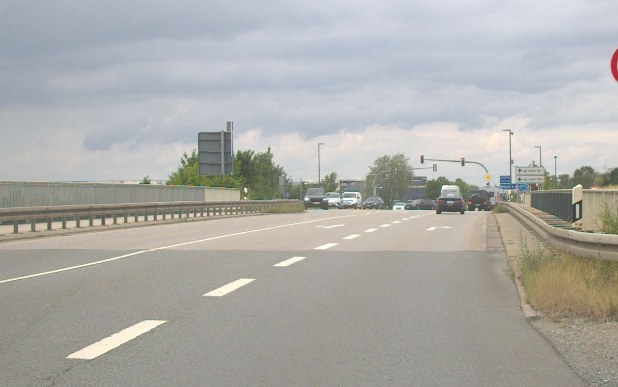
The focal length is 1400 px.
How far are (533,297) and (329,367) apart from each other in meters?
5.89

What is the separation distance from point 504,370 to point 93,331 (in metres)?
4.22

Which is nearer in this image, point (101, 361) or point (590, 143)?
point (101, 361)

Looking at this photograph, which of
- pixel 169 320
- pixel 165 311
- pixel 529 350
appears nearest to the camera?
pixel 529 350

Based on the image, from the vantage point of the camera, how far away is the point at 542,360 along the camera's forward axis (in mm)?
11253

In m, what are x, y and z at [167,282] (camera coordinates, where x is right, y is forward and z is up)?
(-1.93, 19.09, -1.21)

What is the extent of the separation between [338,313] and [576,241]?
5.11 m

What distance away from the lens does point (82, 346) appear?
39.4 feet

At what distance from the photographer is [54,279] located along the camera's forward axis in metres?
19.5

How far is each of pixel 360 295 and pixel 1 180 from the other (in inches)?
981

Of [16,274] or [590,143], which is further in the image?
[16,274]

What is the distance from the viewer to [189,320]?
14250 millimetres

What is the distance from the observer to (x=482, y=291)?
710 inches

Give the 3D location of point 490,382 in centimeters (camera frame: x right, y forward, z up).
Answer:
(131, 1016, -135)

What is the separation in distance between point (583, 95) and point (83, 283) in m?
7.02

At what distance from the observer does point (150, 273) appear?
20.8 metres

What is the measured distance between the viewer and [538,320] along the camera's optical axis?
1451 cm

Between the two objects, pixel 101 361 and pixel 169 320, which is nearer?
pixel 101 361

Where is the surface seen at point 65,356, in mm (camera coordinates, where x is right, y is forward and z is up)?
(-1985, 11427, -1319)

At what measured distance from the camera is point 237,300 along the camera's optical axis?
1655 centimetres

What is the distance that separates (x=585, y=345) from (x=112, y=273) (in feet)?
31.6

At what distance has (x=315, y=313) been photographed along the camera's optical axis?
14955mm

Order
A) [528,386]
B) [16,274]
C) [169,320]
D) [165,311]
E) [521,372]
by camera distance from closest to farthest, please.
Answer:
[528,386] → [521,372] → [169,320] → [165,311] → [16,274]
